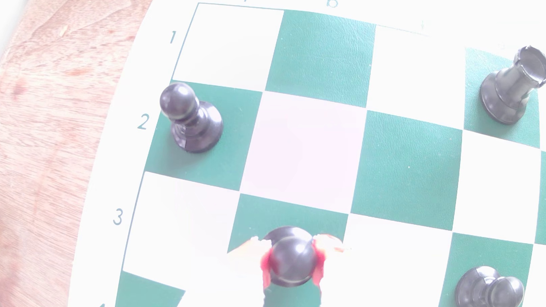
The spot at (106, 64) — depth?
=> about 163 mm
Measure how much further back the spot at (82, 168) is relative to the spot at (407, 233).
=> about 21 mm
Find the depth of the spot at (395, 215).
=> about 132 mm
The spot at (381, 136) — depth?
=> about 140 mm
